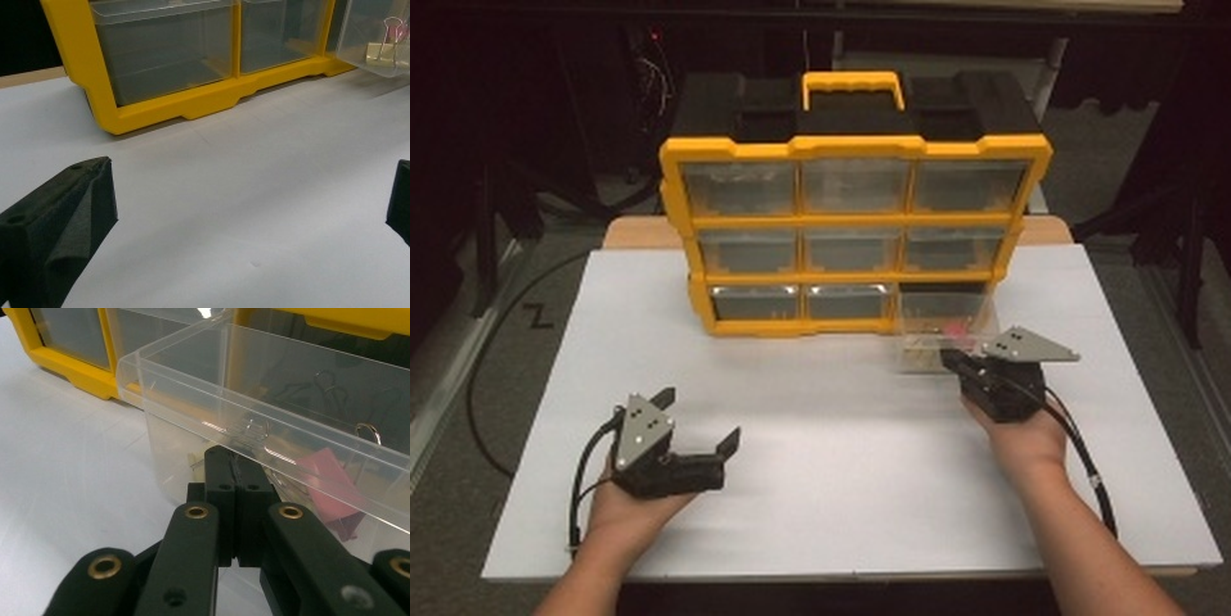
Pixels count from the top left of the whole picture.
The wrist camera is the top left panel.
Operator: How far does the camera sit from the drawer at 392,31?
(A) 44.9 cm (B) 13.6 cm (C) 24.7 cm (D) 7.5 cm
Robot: (C) 24.7 cm
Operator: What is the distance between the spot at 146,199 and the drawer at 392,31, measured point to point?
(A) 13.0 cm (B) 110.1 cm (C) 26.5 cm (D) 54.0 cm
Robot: (C) 26.5 cm
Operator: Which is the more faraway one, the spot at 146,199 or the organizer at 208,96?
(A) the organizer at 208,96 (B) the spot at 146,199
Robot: (A) the organizer at 208,96
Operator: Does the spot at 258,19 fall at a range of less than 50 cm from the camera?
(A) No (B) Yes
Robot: (B) Yes
